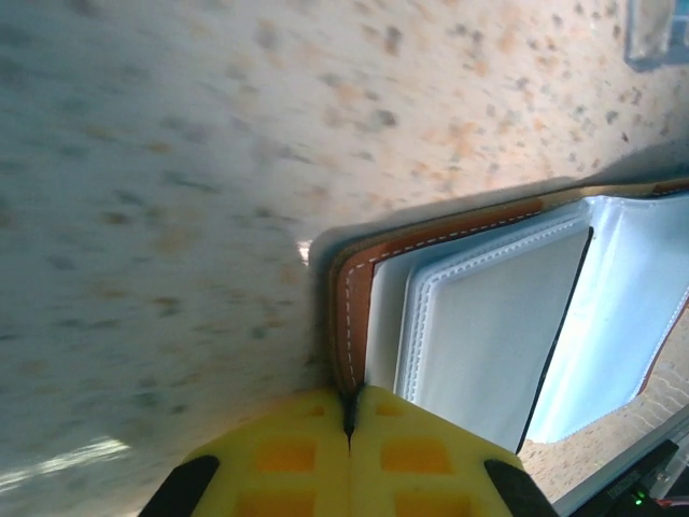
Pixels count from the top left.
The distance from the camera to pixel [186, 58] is 50 millimeters.
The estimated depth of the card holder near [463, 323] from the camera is 91 millimeters.
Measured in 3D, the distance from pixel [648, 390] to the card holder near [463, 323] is 246 millimeters.
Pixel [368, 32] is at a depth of 61 millimeters.
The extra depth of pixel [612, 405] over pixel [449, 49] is 106 millimeters.
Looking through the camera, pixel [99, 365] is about 62 millimeters away.
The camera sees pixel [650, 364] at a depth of 176 millimeters.
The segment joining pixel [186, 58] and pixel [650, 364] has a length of 208 millimeters.
